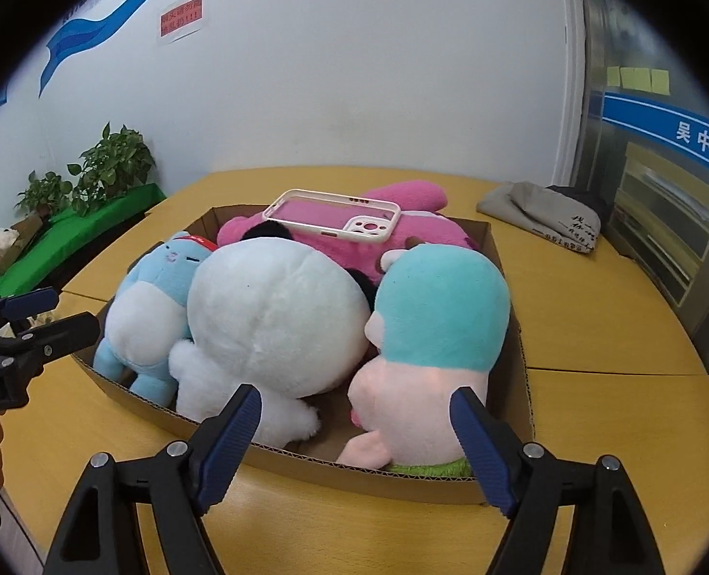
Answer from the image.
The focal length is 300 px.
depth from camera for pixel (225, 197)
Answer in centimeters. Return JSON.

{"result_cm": 76.5}

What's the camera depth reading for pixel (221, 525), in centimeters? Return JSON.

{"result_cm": 16.6}

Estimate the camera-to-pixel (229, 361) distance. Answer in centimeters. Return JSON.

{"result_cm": 19.3}

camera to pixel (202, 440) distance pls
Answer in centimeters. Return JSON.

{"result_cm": 7.3}

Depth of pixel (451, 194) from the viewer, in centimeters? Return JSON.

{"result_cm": 74.9}

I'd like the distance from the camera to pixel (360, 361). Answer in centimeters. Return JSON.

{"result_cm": 24.2}

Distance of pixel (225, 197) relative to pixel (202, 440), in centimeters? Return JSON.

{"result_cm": 82.1}

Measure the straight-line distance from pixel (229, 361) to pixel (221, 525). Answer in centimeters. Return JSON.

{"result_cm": 14.4}

